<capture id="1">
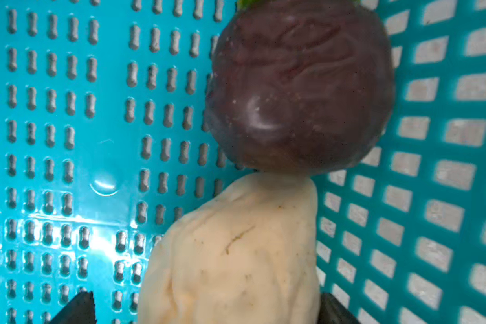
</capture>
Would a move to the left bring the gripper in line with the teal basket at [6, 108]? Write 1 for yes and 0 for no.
1
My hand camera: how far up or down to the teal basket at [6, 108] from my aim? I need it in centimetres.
up by 5.0 centimeters
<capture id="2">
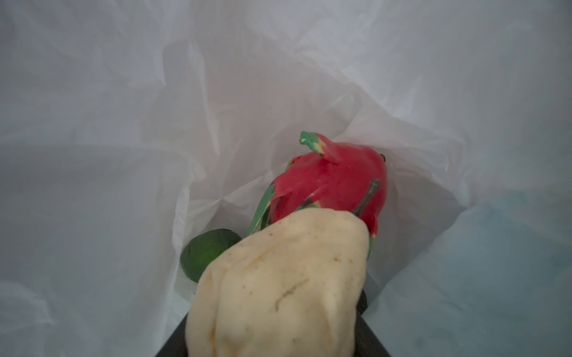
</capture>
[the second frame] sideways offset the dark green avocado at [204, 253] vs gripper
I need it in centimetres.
left by 8.4 centimeters
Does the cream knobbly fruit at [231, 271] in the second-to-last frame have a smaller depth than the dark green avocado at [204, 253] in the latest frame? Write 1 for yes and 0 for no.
1
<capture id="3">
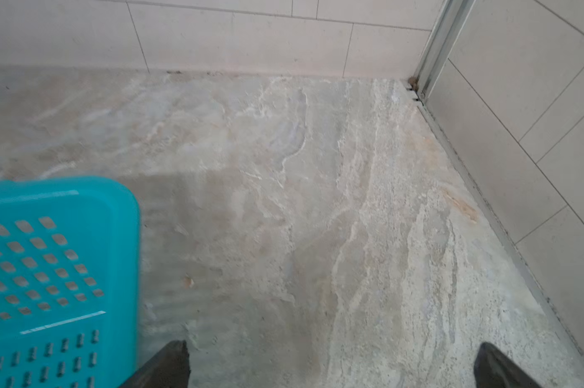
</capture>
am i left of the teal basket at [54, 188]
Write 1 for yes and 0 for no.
0
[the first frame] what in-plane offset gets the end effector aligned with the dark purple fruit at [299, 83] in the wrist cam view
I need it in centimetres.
right by 2.6 centimeters, up by 7.1 centimeters
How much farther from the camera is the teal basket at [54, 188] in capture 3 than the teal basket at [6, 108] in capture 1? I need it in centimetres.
3.4 centimeters
